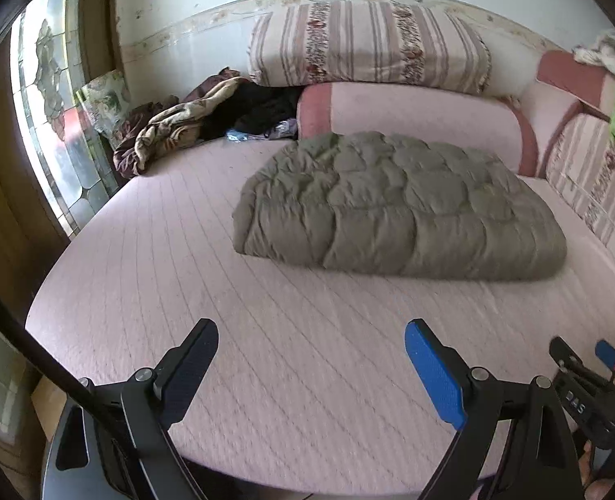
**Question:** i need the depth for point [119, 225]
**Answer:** 44.9 cm

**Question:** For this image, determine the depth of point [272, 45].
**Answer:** 57.9 cm

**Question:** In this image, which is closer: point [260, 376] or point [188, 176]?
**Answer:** point [260, 376]

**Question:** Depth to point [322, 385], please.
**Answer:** 21.4 cm

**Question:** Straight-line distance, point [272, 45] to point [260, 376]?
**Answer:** 83.4 cm

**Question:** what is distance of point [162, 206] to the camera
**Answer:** 48.8 cm

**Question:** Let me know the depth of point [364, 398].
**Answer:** 20.0 cm

